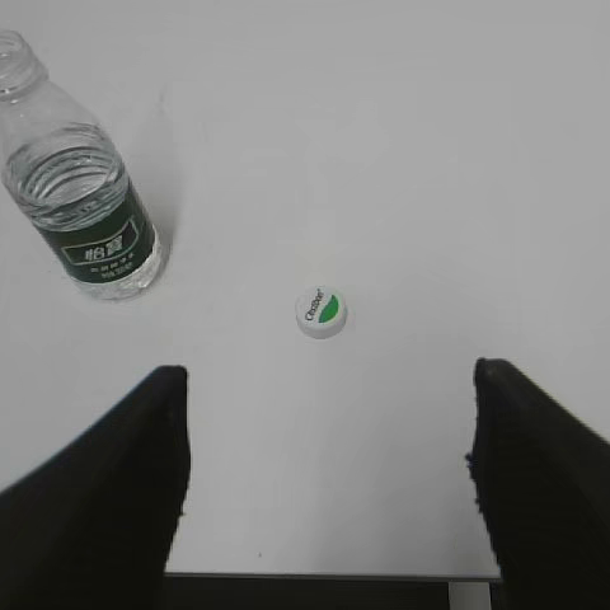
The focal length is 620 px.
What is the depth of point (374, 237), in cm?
42.1
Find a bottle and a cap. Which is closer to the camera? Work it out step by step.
Bottle: at (73, 191), depth ≈ 31.9 cm
Cap: at (323, 313), depth ≈ 37.1 cm
Compare the depths: 31.9 < 37.1
Closer to the camera: bottle
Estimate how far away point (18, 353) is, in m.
0.377
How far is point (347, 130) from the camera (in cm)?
47.5
